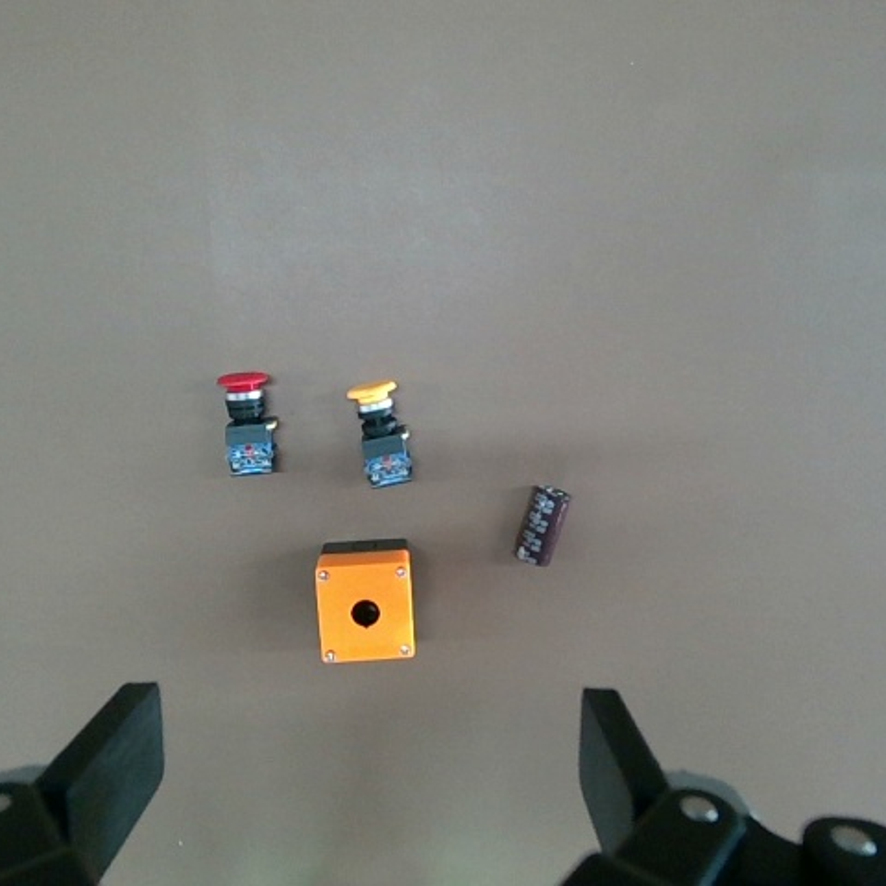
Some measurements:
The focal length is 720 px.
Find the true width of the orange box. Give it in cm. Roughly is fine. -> 7
